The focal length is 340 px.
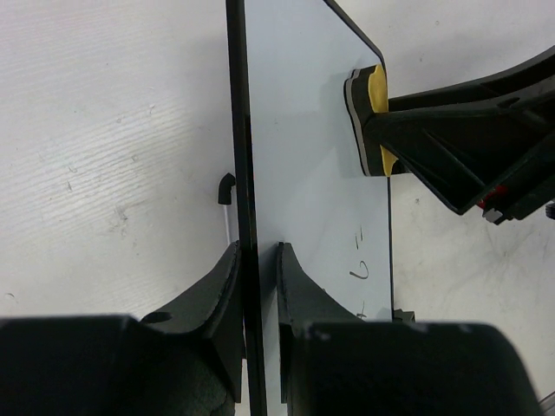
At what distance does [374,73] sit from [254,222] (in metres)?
0.145

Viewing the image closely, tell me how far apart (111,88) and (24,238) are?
12.6 cm

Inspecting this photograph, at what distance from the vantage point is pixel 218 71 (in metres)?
0.269

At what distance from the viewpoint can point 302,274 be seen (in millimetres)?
105

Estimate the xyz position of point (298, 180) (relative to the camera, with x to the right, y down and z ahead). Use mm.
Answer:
(11, -16, 171)

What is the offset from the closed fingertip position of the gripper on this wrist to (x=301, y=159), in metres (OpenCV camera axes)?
(0.018, -0.043, 0.023)

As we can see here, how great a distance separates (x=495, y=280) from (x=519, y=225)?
0.225ft

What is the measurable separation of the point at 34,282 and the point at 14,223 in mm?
46

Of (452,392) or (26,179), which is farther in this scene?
(26,179)

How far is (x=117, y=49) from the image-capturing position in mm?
246

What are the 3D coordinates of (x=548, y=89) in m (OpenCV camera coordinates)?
(0.127, -0.057, 0.156)

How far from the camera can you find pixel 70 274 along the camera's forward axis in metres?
0.257

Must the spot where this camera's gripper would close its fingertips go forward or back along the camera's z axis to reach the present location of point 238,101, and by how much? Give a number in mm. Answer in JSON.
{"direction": "back", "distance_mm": 18}

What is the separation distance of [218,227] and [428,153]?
16.8 centimetres

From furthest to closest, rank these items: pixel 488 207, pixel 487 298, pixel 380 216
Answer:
pixel 487 298 → pixel 380 216 → pixel 488 207

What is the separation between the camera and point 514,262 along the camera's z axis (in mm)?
394

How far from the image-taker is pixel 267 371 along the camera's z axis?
144 millimetres

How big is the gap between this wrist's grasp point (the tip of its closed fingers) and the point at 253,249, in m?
0.012

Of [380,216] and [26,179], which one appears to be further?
[380,216]

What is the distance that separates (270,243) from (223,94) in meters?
0.169

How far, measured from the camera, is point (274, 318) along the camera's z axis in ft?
0.490

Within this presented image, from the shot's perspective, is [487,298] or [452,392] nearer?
[452,392]

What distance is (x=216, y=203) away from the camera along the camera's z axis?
28.3 centimetres

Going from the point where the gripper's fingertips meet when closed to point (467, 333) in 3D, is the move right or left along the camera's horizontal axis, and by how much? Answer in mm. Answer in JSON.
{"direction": "right", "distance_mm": 24}

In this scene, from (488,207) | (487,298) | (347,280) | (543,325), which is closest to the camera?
(488,207)

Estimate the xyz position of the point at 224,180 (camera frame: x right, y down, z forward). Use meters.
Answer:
(-0.042, -0.026, 0.281)

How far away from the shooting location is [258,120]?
14.0 cm
